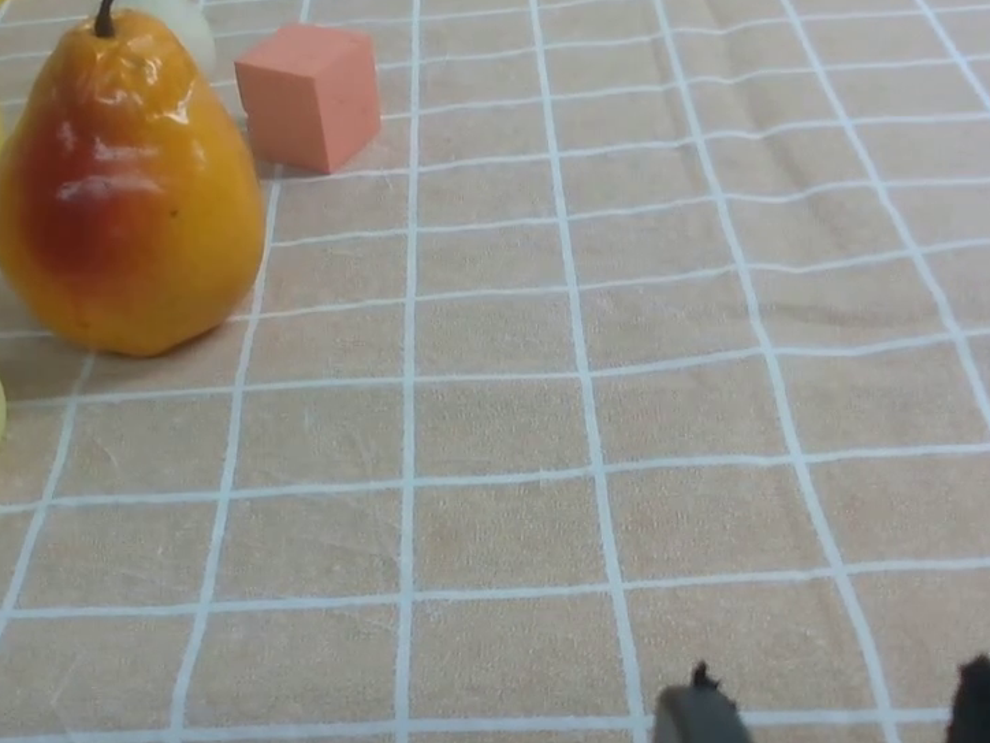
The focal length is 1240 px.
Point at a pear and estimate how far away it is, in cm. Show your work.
Location: (122, 194)
Endpoints: (20, 118), (263, 236)
Apparent size = √((263 − 20)² + (236 − 118)²) = 270 px
Actual size ≈ 7.3 cm
Depth = focal length × actual size ÷ apparent size = 1240 × 7.3 ÷ 270 = 33.5 cm
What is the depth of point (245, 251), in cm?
35.5
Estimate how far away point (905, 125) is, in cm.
41.1
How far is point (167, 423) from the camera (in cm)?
34.8
